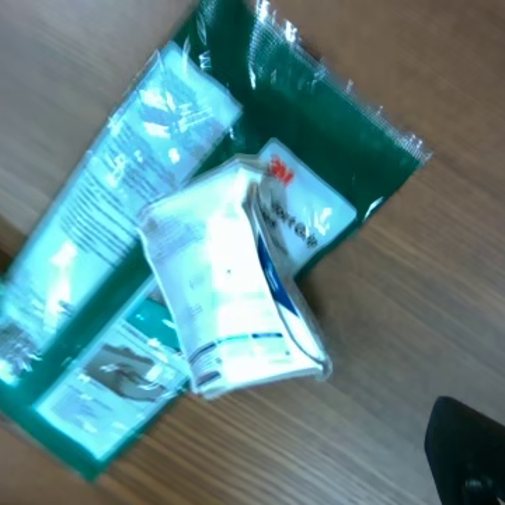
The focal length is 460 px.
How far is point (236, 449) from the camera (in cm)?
30.0
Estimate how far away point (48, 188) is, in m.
0.275
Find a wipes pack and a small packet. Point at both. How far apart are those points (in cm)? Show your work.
Wipes pack: pixel (232, 96), depth: about 23.6 cm
Small packet: pixel (244, 321), depth: about 24.0 cm
Difference in the image plane: about 11.8 cm
Depth difference = 24.0 - 23.6 = 0.4 cm
Straight-line distance = sqrt(difference in the image plane^2 + depth difference^2) = sqrt(11.8^2 + 0.4^2) = 11.8 cm
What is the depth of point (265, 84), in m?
0.232
